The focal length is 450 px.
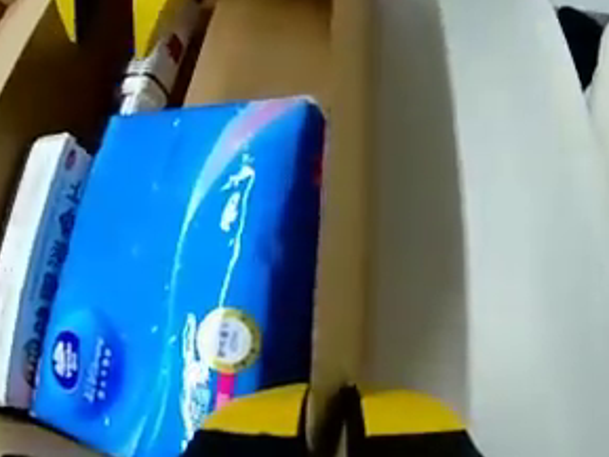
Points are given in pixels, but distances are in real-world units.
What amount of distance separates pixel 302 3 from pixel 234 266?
0.651 feet

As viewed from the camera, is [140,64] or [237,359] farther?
[140,64]

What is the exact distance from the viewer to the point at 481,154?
7.68 inches

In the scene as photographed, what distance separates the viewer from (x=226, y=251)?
0.464 feet

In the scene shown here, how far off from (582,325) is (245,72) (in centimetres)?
22.2

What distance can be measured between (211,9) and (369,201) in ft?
0.632

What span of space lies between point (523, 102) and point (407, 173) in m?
0.072

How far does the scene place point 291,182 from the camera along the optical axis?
150mm

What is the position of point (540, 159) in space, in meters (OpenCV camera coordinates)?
(0.110, -0.031, 0.185)

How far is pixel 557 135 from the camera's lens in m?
0.186

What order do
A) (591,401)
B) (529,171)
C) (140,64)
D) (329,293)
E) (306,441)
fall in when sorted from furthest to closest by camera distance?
(140,64)
(529,171)
(591,401)
(329,293)
(306,441)

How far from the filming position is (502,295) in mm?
170

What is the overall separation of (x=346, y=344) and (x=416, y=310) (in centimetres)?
6.3

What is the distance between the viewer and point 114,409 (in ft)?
0.429

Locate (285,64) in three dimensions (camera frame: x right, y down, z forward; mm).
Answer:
(-11, -95, 244)

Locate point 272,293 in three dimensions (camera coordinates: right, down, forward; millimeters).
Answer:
(-10, 20, 137)

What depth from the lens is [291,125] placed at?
0.156 m

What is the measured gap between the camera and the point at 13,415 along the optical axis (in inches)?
5.56

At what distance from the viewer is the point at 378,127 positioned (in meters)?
0.216

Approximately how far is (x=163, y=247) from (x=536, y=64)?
203 millimetres

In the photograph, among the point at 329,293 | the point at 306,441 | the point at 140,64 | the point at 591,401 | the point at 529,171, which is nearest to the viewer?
the point at 306,441

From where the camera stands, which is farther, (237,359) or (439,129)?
(439,129)

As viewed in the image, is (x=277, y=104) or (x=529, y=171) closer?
(x=277, y=104)
